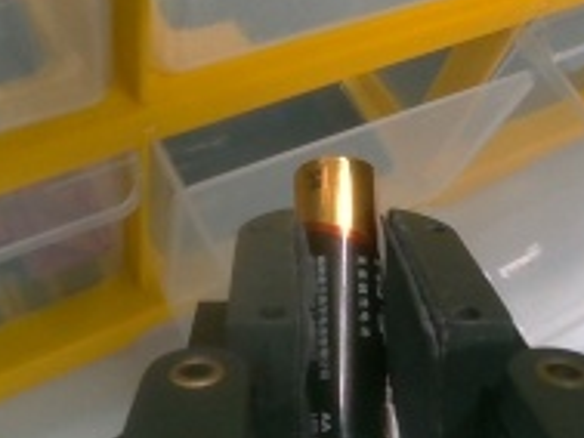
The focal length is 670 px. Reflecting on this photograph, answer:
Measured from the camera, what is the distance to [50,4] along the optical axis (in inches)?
4.65

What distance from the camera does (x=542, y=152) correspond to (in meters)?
0.308

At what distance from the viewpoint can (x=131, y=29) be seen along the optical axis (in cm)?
12.5

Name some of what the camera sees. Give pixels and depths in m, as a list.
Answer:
- black battery (341, 303): 0.102 m
- drawer (489, 211): 0.297 m

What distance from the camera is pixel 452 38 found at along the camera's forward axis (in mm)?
183

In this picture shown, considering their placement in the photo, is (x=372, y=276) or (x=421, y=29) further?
(x=421, y=29)

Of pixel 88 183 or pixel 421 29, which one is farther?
pixel 421 29

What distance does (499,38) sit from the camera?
7.99 inches

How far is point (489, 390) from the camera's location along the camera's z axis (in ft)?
0.255

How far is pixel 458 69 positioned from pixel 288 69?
9.6cm

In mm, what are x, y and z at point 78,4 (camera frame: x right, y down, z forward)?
(-38, -38, 120)

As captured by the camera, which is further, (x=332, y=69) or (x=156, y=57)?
(x=332, y=69)

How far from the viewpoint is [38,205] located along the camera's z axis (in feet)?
0.480

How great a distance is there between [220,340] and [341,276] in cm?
2.8

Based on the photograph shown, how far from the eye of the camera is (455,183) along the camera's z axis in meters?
0.275

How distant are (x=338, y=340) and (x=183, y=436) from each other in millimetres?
40

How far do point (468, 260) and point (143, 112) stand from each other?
0.261 feet

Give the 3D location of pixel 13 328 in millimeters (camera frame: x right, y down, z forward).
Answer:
(-87, 34, 207)
